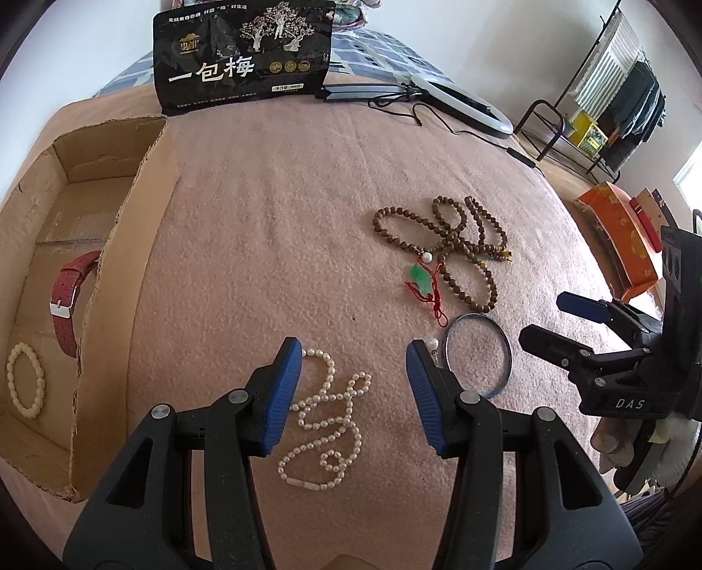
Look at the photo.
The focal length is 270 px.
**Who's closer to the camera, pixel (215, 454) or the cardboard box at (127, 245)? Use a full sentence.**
Of the two, pixel (215, 454) and the cardboard box at (127, 245), the one nearest the camera is pixel (215, 454).

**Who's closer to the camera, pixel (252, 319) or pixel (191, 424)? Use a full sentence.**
Of the two, pixel (252, 319) and pixel (191, 424), the one nearest the camera is pixel (191, 424).

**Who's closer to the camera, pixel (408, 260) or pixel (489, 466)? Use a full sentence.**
Of the two, pixel (408, 260) and pixel (489, 466), the one nearest the camera is pixel (489, 466).

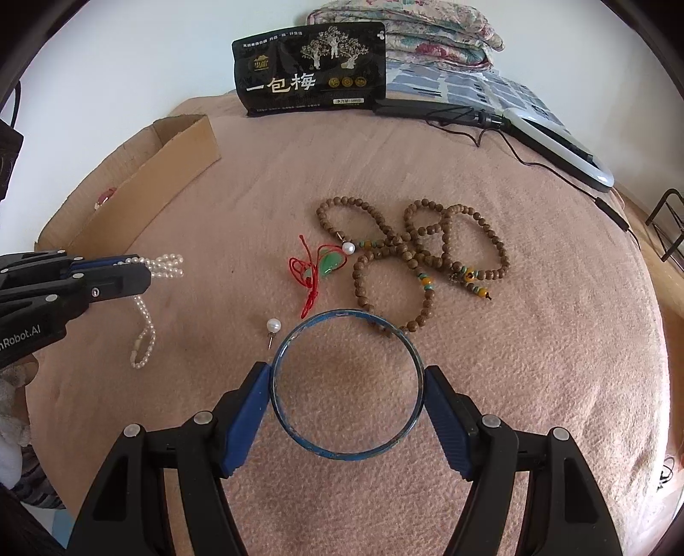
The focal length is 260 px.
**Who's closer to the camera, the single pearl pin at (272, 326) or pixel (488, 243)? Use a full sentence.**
Of the two, the single pearl pin at (272, 326) and pixel (488, 243), the one nearest the camera is the single pearl pin at (272, 326).

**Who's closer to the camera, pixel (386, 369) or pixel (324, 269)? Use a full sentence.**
Of the two, pixel (386, 369) and pixel (324, 269), the one nearest the camera is pixel (386, 369).

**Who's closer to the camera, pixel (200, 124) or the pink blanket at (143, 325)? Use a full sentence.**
Of the two, pixel (200, 124) and the pink blanket at (143, 325), the one nearest the camera is the pink blanket at (143, 325).

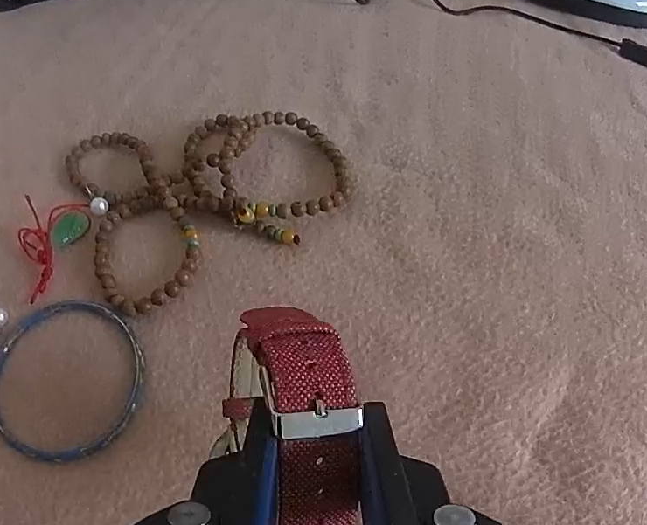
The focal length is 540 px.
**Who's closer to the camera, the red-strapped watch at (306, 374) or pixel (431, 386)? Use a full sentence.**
Of the two, the red-strapped watch at (306, 374) and pixel (431, 386), the one nearest the camera is the red-strapped watch at (306, 374).

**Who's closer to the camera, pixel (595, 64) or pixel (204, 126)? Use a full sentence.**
Of the two, pixel (595, 64) and pixel (204, 126), the one nearest the camera is pixel (204, 126).

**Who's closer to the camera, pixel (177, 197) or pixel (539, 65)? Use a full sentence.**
Of the two, pixel (177, 197) and pixel (539, 65), the one nearest the camera is pixel (177, 197).

